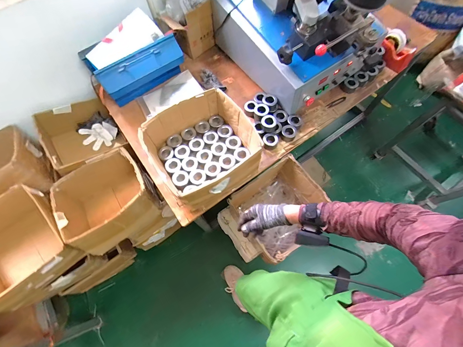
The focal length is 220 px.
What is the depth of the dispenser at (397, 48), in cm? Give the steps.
Opposite edges: (399, 28), (399, 73)
Real size: about 20.4 cm
Apparent size = 73 - 28 = 45 px
Distance from the camera = focal length * real size / apparent size = 220 * 20.4 / 45 = 99.7 cm
